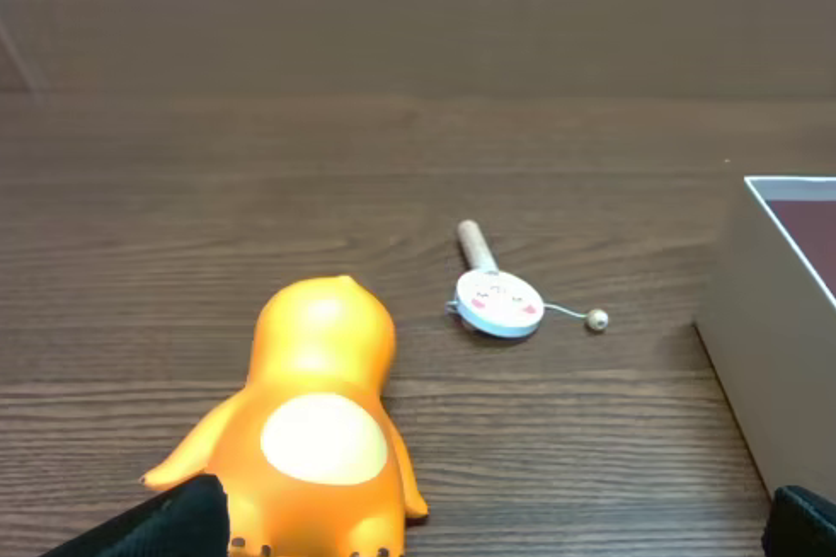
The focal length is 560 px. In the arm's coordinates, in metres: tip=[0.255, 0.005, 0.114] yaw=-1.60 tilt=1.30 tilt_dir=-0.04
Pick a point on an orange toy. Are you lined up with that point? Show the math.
Orange toy: pixel (300, 445)
Where the gripper would land if it went straight down: below the picture
Error right in the picture: about -0.057 m
Error up in the picture: about 0.047 m
Picture right, in the arm's axes = (cos(yaw), sin(yaw)) = (cos(-1.60), sin(-1.60)) = (-0.029, -1.000)
Picture up, in the arm's axes = (-sin(yaw), cos(yaw)) = (1.000, -0.029)
Move = error right * picture right + error up * picture up = -0.057 * (-0.029, -1.000) + 0.047 * (1.000, -0.029) = (0.049, 0.056) m
Target = tip + move = (0.255, 0.005) + (0.049, 0.056) = (0.304, 0.061) m
Distance to move = sqrt(0.049^2 + 0.056^2) = 0.074 m
Lined up (within 0.02 m)? 0.074 >= 0.02, so no
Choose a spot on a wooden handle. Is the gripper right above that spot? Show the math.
Wooden handle: pixel (474, 246)
Where the gripper would land if it went straight down: below the picture
Error right in the picture: about -0.013 m
Error up in the picture: about 0.233 m
Picture right, in the arm's axes = (cos(yaw), sin(yaw)) = (cos(-1.60), sin(-1.60)) = (-0.029, -1.000)
Picture up, in the arm's axes = (-sin(yaw), cos(yaw)) = (1.000, -0.029)
Move = error right * picture right + error up * picture up = -0.013 * (-0.029, -1.000) + 0.233 * (1.000, -0.029) = (0.233, 0.006) m
Target = tip + move = (0.255, 0.005) + (0.233, 0.006) = (0.488, 0.011) m
Distance to move = sqrt(0.233^2 + 0.006^2) = 0.233 m
Lined up (within 0.02 m)? 0.233 >= 0.02, so no
